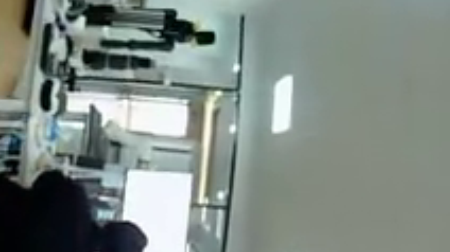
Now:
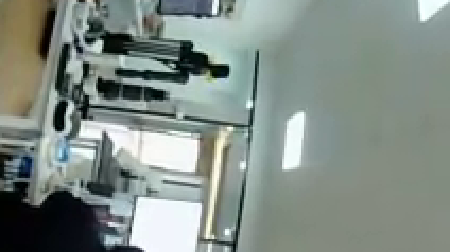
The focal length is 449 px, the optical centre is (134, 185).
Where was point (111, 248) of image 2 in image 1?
[104, 224]
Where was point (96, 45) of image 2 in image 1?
[79, 21]
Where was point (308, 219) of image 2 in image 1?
[299, 182]
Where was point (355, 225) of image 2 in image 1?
[345, 188]
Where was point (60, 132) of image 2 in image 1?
[47, 111]
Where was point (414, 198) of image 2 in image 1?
[403, 162]
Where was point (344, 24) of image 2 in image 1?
out of view
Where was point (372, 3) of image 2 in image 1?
out of view
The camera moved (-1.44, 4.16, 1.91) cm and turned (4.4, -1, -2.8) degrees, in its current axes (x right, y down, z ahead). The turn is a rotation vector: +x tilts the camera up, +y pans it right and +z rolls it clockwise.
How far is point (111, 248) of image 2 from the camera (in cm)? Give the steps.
Match in image 1: (104, 224)
Lens distortion: small
Without the rotation = (104, 224) rotated by (-4.4, 1, 2.8) degrees = (109, 258)
Parallax in y = 258 - 248 = 10 px
Pixels from centre = 258 - 185 = 73 px
Depth = (focal length * move down - pixels from centre * move ahead) / parallax = (449 * 4.16 - 73 * 1.91) / 10 = (1867.84 - 139.43) / 10 = 1728.41 / 10 = 172.8 cm
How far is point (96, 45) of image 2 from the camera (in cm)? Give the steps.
Match in image 1: (79, 21)
Lens distortion: too large to triangulate
Estimated depth ~ 222.1 cm
